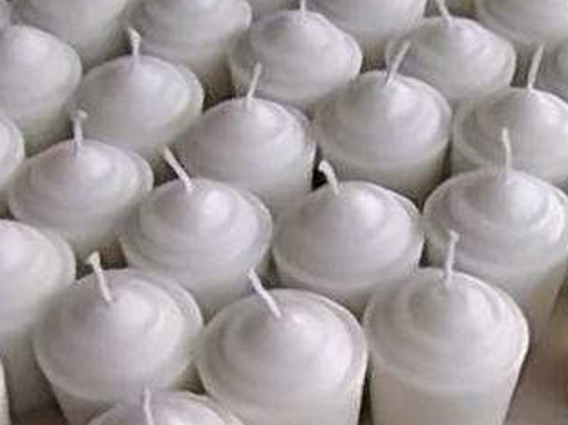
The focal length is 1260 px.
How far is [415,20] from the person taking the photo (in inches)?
23.04

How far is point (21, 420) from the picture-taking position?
1.556 ft

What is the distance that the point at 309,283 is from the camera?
465mm

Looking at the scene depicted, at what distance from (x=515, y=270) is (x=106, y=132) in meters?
0.185

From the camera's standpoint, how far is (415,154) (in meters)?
0.517

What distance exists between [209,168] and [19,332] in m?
0.111

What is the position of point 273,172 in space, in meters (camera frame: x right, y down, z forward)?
(-0.004, -0.016, 0.516)

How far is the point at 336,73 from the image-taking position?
55.5 cm

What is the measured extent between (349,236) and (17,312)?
12.4cm

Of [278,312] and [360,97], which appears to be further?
[360,97]

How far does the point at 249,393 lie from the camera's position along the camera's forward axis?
0.415 metres

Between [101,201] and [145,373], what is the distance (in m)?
0.093

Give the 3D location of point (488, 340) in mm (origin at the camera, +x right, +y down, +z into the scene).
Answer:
(71, 44, 433)

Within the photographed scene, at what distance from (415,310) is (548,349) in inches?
3.66

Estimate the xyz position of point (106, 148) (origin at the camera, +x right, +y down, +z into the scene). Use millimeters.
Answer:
(-71, -25, 506)

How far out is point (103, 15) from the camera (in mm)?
590

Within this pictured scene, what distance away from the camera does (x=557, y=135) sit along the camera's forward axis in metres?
0.512

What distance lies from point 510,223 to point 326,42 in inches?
5.44

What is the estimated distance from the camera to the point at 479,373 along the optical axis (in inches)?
16.89

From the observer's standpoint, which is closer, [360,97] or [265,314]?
[265,314]
